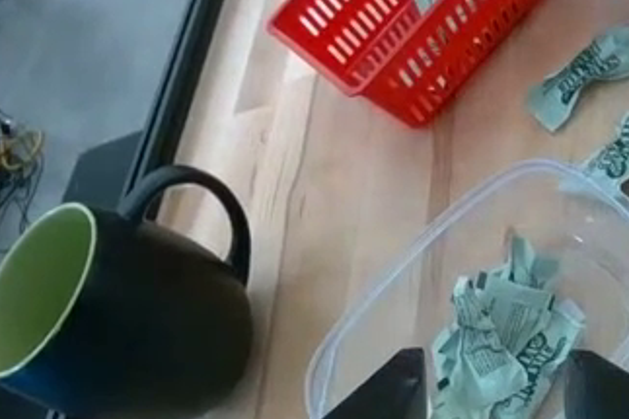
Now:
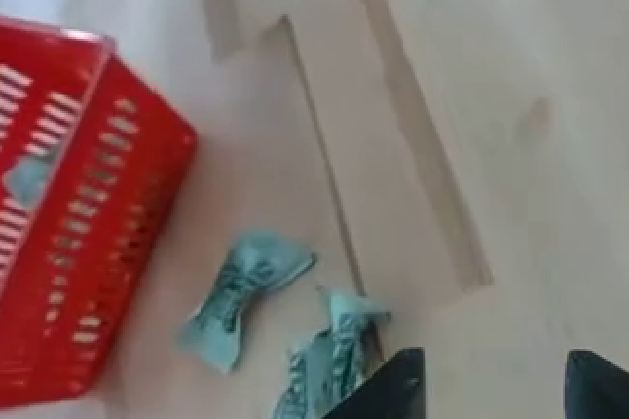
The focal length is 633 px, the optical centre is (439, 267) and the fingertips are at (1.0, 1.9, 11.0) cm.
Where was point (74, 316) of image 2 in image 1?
[437, 72]
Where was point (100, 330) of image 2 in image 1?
[443, 89]
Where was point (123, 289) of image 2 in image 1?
[467, 67]
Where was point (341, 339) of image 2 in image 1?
out of view
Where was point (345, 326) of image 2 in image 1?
out of view
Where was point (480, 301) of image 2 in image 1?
out of view
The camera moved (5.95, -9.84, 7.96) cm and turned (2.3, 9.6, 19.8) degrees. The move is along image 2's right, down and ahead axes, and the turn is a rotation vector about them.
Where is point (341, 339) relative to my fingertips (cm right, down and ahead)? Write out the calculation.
Match in image 1: out of view, so can't triangulate
Estimated depth ≈ 19.6 cm
Right of the camera = (x - centre x) · depth / focal length = (341 - 439) · 19.6 / 633 = -3.0 cm
Down from the camera = (y - centre y) · depth / focal length = (339 - 267) · 19.6 / 633 = 2.2 cm
From the fingertips = (right, down, depth) - fingertips = (-3.0, 2.2, 19.6) - (1.0, 1.9, 11.0) = (-4.0, 0.3, 8.6) cm
Between the fingers? no
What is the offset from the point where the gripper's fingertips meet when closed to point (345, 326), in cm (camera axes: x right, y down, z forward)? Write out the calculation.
Match in image 1: out of view, so can't triangulate
Estimated depth ≈ 19.6 cm
Right of the camera = (x - centre x) · depth / focal length = (345 - 439) · 19.6 / 633 = -2.9 cm
Down from the camera = (y - centre y) · depth / focal length = (326 - 267) · 19.6 / 633 = 1.8 cm
From the fingertips = (right, down, depth) - fingertips = (-2.9, 1.8, 19.6) - (1.0, 1.9, 11.0) = (-3.9, -0.1, 8.6) cm
Between the fingers? no
